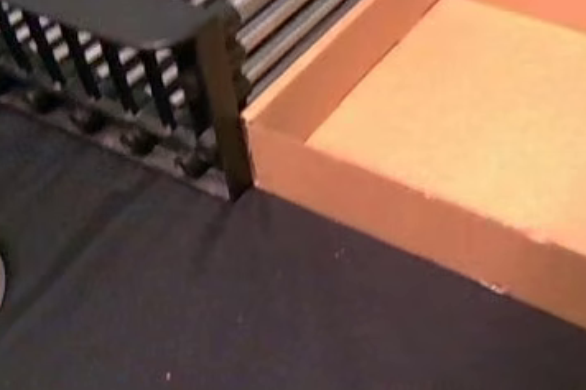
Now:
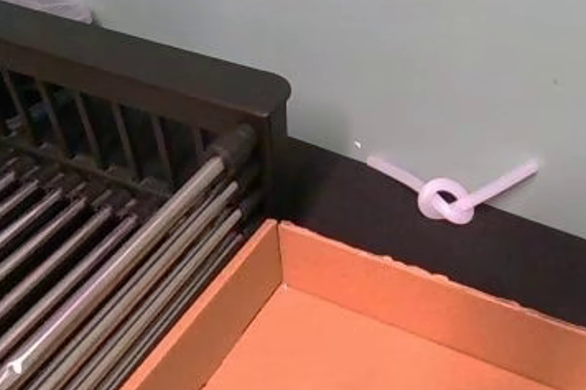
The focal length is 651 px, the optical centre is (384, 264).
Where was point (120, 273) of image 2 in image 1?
out of view
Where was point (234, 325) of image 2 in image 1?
[417, 6]
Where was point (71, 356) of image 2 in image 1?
out of view
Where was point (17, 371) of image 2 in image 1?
out of view
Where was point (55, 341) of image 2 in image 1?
out of view
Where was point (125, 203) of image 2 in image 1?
out of view
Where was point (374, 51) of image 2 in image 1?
out of view
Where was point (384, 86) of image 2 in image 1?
out of view
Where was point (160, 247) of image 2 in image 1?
out of view
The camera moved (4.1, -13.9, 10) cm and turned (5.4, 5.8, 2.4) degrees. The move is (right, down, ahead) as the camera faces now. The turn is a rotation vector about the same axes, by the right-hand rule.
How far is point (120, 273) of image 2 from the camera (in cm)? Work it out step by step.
Same point in image 1: out of view, so can't triangulate
Depth ≈ 21.7 cm
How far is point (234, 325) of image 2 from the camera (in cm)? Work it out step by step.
Same point in image 1: (417, 6)
Lens distortion: small
Corrected for the turn = (417, 6) rotated by (-5.4, -5.8, -2.4) degrees = (342, 75)
Parallax in y = 75 − 325 = -250 px
Pixels from centre = 75 − 264 = -189 px
Depth = (focal length × move down − pixels from centre × move ahead) / parallax = (651 × (-13.9) − (-189) × 10) / (-250) = (-9048.9 − (-1890)) / (-250) = -7158.9 / (-250) = 28.6 cm
